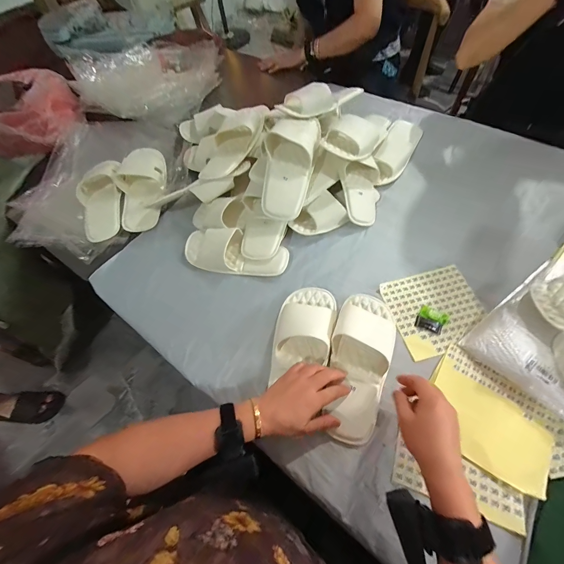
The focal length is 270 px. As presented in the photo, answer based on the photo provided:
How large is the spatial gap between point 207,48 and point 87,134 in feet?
1.81

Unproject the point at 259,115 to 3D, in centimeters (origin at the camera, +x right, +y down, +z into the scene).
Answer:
(-5.8, -42.8, 70.2)

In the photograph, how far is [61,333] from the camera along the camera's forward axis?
3.922 ft

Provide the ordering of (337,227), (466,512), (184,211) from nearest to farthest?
1. (466,512)
2. (337,227)
3. (184,211)

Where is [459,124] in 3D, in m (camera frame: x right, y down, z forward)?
(0.507, -0.453, 0.782)

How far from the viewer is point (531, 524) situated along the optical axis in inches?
14.27

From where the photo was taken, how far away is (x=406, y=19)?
6.231 feet

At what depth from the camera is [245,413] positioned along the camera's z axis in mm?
400

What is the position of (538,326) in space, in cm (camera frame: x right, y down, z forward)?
(44.6, 7.7, 47.5)

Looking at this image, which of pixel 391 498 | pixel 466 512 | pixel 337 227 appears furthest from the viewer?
pixel 337 227

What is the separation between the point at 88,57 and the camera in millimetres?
866

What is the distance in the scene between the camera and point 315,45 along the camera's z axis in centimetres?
95.0

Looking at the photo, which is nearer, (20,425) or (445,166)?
(445,166)

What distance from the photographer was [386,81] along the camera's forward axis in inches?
43.93

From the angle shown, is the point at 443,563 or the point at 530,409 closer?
the point at 443,563

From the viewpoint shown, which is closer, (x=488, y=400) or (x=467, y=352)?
(x=488, y=400)

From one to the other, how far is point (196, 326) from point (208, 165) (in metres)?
0.40

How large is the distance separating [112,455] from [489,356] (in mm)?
581

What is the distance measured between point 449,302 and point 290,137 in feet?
1.54

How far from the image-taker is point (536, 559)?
354 millimetres

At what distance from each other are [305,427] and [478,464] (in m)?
0.27

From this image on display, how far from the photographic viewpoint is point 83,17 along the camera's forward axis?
43.77 inches

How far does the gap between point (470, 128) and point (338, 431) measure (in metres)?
0.87
